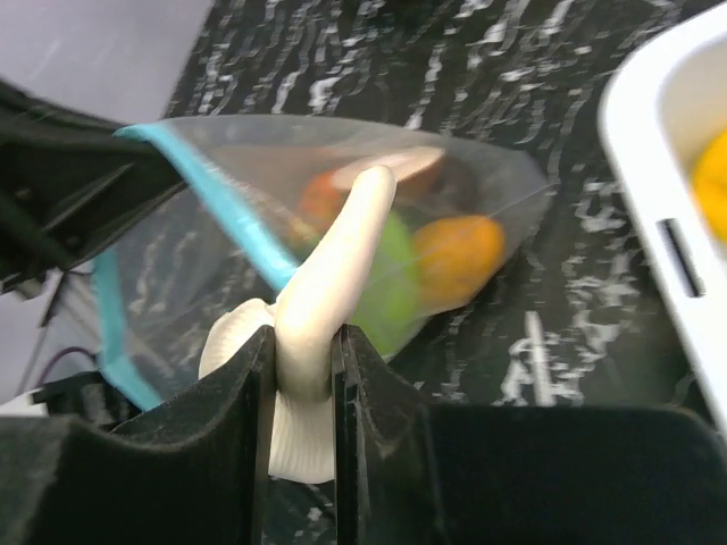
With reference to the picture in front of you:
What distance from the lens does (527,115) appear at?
1.385 ft

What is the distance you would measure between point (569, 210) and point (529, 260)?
4.8 cm

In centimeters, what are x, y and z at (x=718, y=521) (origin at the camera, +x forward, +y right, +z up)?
(3.1, 2.2, -1.5)

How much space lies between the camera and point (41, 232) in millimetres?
205

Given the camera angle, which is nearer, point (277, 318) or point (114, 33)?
point (277, 318)

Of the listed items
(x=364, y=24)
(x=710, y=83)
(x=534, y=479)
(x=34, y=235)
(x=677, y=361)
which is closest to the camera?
(x=534, y=479)

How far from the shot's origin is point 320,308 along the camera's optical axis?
0.433 ft

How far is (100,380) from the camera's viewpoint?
1.511ft

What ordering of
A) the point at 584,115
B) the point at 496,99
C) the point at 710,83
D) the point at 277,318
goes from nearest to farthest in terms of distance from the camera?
the point at 277,318 < the point at 710,83 < the point at 584,115 < the point at 496,99

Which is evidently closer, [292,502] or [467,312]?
[467,312]

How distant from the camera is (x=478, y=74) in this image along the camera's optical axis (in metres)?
0.451

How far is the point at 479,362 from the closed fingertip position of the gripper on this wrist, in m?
0.282

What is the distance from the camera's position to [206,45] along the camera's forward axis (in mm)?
653

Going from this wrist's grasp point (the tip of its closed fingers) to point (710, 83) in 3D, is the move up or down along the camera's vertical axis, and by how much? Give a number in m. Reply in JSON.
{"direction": "up", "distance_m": 0.115}

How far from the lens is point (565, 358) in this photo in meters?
0.373

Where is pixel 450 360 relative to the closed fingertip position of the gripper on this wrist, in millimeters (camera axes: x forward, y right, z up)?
(265, 89, -55)

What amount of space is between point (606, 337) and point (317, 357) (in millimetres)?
298

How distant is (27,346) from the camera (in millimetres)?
711

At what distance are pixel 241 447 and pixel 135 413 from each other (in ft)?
1.522

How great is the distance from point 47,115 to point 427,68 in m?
0.360

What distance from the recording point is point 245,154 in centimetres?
23.5

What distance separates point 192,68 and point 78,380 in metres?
0.437

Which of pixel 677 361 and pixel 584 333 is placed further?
pixel 584 333

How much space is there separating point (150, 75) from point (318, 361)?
681mm

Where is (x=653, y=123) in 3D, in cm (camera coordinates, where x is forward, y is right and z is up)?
(24.1, 13.7, 7.1)

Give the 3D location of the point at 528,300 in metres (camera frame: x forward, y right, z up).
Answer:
(0.393, 0.129, -0.022)

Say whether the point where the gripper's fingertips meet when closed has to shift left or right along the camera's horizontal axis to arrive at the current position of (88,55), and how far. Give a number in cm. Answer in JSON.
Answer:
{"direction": "left", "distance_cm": 33.2}
